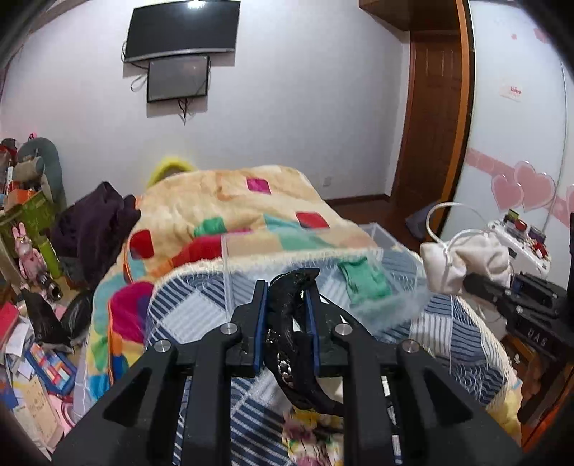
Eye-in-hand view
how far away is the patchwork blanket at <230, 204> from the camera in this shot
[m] 0.669 meters
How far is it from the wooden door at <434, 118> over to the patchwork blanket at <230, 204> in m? 1.999 meters
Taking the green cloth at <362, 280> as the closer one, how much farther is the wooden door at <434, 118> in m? 1.203 meters
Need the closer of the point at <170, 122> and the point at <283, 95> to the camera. The point at <170, 122>
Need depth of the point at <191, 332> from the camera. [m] 0.230 meters
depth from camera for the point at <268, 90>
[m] 1.322 meters
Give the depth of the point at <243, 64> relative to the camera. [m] 1.151 meters
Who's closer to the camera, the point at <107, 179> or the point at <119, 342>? The point at <119, 342>
